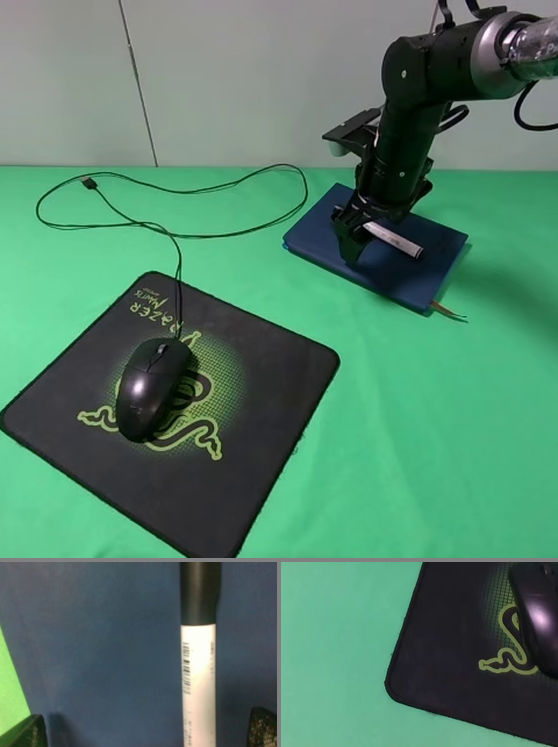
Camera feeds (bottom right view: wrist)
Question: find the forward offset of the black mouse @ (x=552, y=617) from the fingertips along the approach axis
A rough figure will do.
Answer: 224 mm

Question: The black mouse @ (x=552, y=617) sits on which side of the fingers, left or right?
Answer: right

